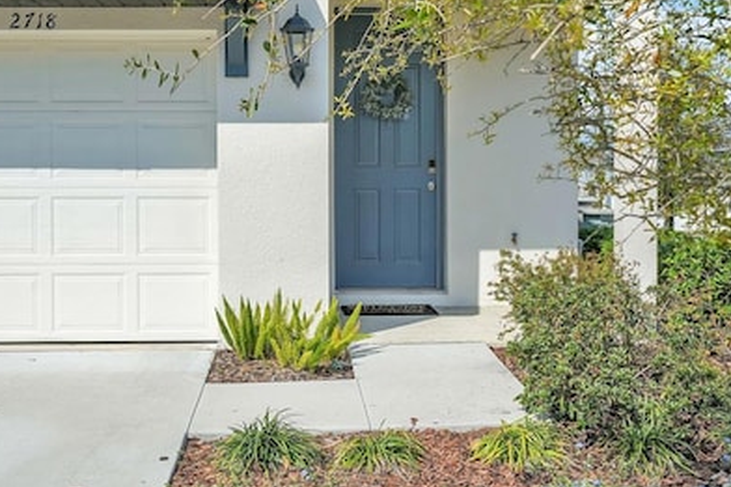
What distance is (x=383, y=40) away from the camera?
8.52 feet

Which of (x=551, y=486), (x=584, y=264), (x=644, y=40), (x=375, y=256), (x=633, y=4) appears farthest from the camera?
(x=375, y=256)

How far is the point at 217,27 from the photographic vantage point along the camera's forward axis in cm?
600

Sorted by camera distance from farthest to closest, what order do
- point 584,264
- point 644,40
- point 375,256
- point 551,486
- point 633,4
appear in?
point 375,256, point 584,264, point 551,486, point 644,40, point 633,4

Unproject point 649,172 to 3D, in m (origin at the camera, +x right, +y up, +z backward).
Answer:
(0.78, 0.20, -2.16)

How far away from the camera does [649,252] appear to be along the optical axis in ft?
20.3

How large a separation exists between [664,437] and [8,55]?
17.9 ft

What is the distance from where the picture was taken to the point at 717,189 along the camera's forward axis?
192cm

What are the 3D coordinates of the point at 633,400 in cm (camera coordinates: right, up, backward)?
(127, -74, -378)

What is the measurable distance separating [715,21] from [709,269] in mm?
5104

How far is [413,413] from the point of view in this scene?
14.9 feet

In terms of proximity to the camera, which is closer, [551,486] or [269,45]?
[269,45]

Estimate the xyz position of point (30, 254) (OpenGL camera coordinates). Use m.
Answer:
(-2.74, -0.09, -6.23)

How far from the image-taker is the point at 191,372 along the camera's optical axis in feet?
18.1

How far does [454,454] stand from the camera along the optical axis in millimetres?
3943

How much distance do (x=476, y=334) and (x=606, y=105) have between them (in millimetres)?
4425

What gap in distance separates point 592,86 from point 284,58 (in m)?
3.88

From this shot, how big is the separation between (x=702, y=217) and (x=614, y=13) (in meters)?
0.58

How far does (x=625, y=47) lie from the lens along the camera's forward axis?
2192 millimetres

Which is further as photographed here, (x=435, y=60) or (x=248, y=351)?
(x=248, y=351)

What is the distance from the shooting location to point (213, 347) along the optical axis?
6.24m

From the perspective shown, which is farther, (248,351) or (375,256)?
(375,256)

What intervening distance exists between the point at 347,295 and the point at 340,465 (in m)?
3.96
